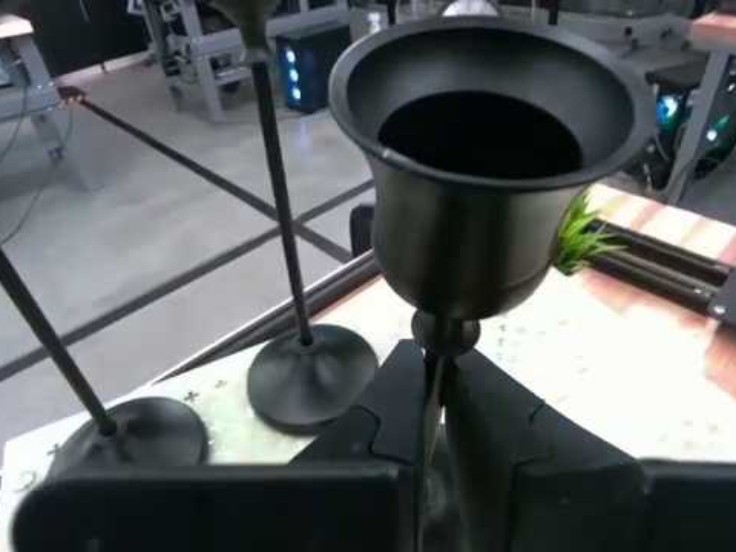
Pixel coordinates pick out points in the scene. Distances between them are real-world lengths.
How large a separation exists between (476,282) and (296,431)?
0.20m

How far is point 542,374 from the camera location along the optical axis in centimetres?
37.1

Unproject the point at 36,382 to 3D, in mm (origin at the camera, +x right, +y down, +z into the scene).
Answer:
(-1214, 391, 1851)

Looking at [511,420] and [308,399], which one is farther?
[308,399]

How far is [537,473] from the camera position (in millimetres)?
54

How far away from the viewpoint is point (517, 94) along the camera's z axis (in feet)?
0.28

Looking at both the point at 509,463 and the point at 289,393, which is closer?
the point at 509,463

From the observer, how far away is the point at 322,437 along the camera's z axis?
64 mm

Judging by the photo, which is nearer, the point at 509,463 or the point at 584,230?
the point at 509,463

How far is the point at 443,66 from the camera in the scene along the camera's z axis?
0.278ft

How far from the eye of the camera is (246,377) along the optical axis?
0.29 meters

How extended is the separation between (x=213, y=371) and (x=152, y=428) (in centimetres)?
5.8

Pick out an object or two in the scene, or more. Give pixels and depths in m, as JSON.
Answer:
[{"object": "top cup", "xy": [479, 154], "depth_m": 0.090}]

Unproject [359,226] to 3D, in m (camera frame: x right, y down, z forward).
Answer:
(-0.011, -0.067, 0.670)

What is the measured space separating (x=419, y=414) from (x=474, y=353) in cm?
2.8

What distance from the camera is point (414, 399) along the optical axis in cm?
7.6

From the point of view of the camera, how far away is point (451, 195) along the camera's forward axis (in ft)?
0.21

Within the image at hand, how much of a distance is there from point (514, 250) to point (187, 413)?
228mm
